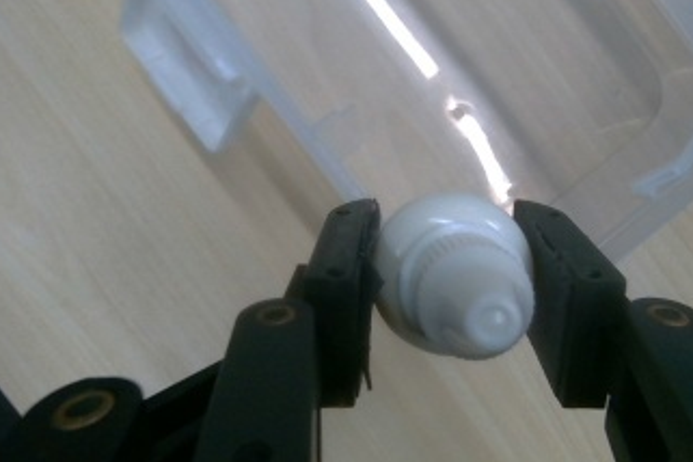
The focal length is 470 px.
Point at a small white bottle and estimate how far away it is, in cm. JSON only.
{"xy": [452, 257], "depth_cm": 7.7}
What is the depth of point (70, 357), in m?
0.250
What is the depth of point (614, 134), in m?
0.267
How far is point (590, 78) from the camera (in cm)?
26.6
